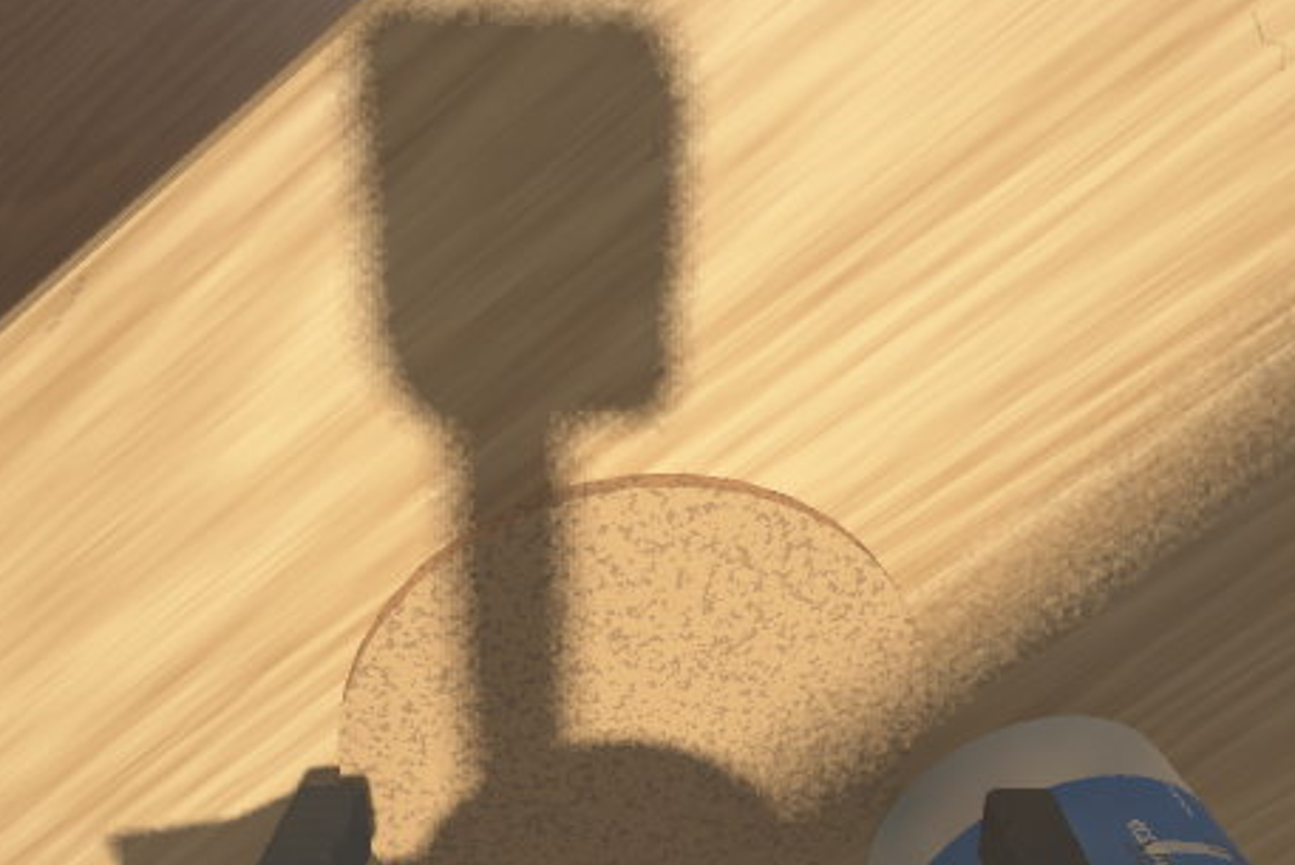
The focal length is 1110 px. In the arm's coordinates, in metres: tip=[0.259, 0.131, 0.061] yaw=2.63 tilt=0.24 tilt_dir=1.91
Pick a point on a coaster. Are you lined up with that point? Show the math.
Coaster: pixel (630, 707)
Spot straight below the gripper: (659, 758)
Offset right in the image ≈ -0.005 m
Offset up in the image ≈ 0.011 m
Image right, in the arm's axes = (cos(yaw), sin(yaw)) = (cos(2.63), sin(2.63)) = (-0.872, 0.490)
Image up, in the arm's axes = (-sin(yaw), cos(yaw)) = (-0.490, -0.872)
Move = offset right * image right + offset up * image up = -0.005 * (-0.872, 0.490) + 0.011 * (-0.490, -0.872) = (-0.001, -0.012) m
New position = tip + move = (0.259, 0.131) + (-0.001, -0.012) = (0.258, 0.119) m
Length of the move = sqrt((-0.001)^2 + (-0.012)^2) = 0.012 m
Lined up (within 0.02 m)? 0.012 < 0.02, so yes
